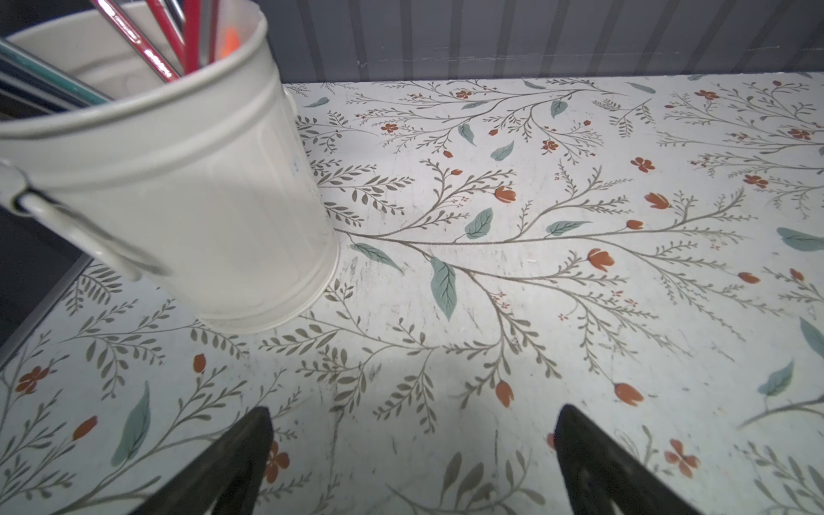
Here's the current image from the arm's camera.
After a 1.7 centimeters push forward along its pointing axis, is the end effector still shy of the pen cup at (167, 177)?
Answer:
Yes.
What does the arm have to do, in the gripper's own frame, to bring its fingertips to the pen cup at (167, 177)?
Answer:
7.5 centimeters to the left, 6.8 centimeters up, 2.7 centimeters forward.
